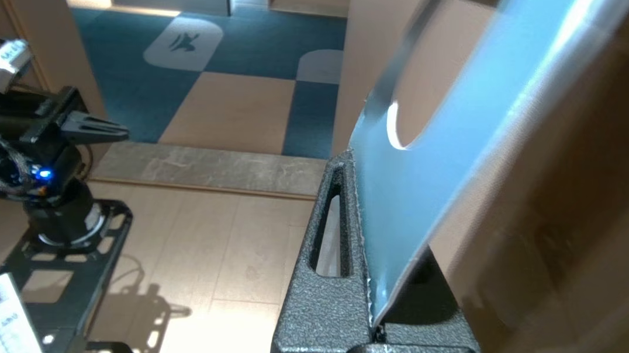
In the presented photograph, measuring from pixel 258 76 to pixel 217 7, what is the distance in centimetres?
94.4

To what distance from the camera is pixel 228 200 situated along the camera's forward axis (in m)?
1.388

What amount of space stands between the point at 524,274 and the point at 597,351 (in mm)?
32

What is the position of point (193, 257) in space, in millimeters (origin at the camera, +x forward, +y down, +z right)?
(1206, 259, -387)

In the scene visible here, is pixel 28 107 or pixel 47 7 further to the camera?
pixel 47 7

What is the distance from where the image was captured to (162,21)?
256.3cm

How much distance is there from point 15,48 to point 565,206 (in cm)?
51.4

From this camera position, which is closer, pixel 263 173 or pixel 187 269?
pixel 187 269

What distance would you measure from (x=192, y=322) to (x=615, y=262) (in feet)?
3.636

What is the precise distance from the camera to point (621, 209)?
0.095 metres

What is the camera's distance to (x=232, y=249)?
1.232m

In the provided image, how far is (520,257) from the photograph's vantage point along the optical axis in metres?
0.136

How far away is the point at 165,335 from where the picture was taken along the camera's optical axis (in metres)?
1.016

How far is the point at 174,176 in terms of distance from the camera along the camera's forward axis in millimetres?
1450

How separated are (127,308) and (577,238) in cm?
119.5

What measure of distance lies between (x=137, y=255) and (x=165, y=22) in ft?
6.312

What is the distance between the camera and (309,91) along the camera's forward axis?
6.544 feet

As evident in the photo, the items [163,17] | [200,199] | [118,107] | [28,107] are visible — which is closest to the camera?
[28,107]

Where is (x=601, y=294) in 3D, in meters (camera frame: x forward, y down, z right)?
(0.100, 0.032, 0.078)

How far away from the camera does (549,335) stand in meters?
0.119

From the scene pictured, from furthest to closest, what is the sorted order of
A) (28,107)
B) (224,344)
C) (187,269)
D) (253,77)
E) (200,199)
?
(253,77), (200,199), (187,269), (224,344), (28,107)

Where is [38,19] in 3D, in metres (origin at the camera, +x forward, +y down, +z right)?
(1.082, -0.443, -0.776)

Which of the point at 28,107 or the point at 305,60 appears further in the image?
the point at 305,60
